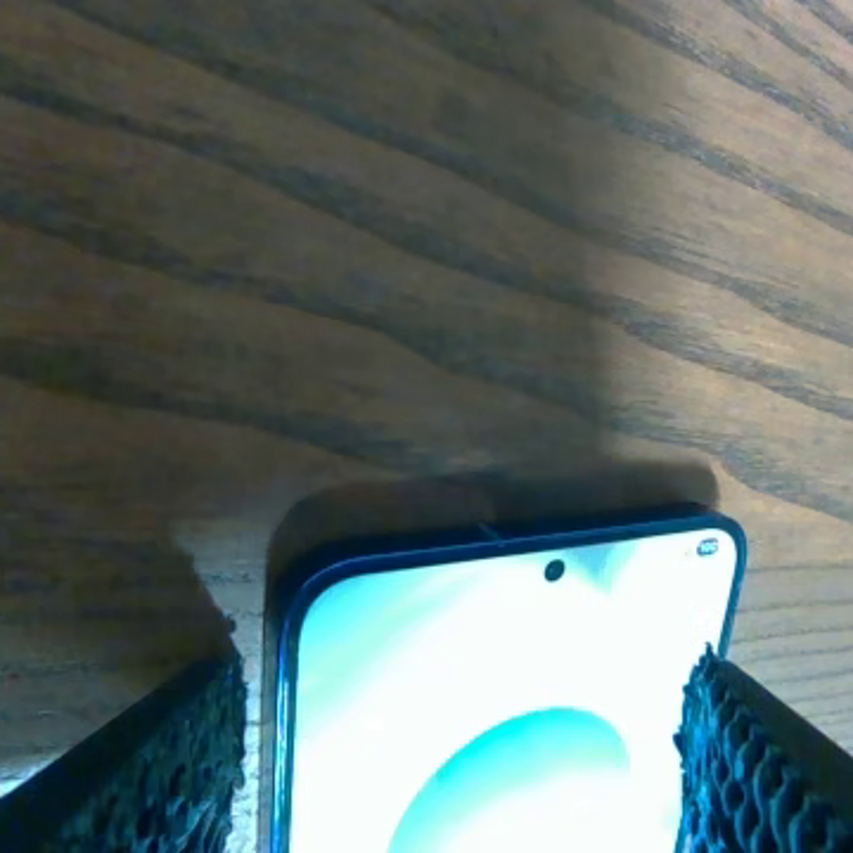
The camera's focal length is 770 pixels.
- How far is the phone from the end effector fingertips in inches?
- 0.4 in.
